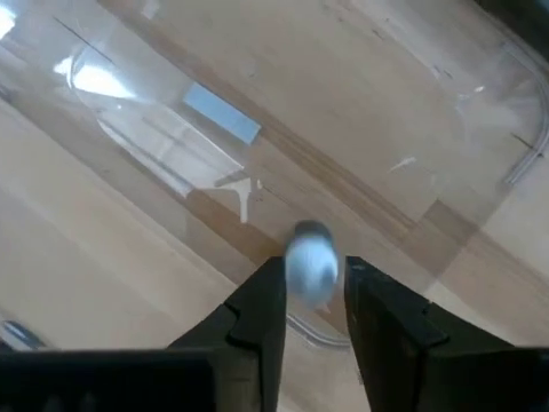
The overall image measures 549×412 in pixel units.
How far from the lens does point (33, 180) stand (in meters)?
0.158

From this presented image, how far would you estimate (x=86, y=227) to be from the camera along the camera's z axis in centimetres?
15.9

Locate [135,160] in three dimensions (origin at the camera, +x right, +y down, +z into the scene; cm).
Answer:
(-5.8, -1.9, 15.5)

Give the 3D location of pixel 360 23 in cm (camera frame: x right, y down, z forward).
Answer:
(3.4, -7.2, 14.4)

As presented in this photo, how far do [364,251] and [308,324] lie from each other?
39mm

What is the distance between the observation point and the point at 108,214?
0.517ft

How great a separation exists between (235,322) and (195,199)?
9.5 cm

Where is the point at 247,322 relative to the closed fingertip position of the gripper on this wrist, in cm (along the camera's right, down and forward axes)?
(-1.8, 0.2, -4.2)

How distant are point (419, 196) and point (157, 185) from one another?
0.353 ft

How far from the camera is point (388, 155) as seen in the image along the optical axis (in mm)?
148

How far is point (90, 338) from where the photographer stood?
0.535ft

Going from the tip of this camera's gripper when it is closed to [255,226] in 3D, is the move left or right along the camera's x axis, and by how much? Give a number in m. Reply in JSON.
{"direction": "left", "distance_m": 0.021}

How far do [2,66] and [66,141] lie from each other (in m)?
0.040

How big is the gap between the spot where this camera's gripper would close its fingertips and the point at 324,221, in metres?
0.046

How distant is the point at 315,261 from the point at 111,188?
0.297 feet

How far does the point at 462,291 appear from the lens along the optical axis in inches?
5.97

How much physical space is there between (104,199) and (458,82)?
0.498 feet

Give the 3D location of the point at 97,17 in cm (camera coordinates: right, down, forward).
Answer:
(-7.1, -7.6, 15.0)

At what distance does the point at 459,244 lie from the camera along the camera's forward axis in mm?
150

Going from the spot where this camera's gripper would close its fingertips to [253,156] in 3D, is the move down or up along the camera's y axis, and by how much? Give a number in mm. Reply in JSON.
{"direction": "up", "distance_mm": 39}

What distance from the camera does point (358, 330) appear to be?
89mm

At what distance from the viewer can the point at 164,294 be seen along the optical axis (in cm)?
15.9
